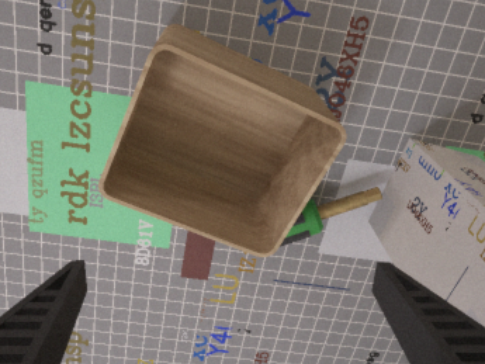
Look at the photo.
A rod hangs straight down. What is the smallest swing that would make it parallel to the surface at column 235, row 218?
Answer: 0 degrees
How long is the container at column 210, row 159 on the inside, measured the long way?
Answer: 99 mm
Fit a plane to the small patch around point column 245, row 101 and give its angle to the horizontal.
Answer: 0 degrees
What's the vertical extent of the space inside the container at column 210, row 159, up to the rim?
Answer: 65 mm
